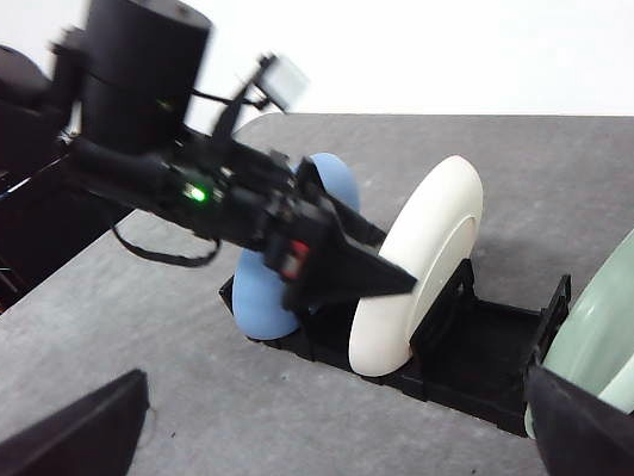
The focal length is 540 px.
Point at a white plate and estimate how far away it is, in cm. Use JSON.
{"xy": [432, 234], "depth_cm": 36.6}
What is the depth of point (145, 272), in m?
0.80
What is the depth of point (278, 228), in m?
0.33
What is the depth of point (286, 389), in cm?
54.0
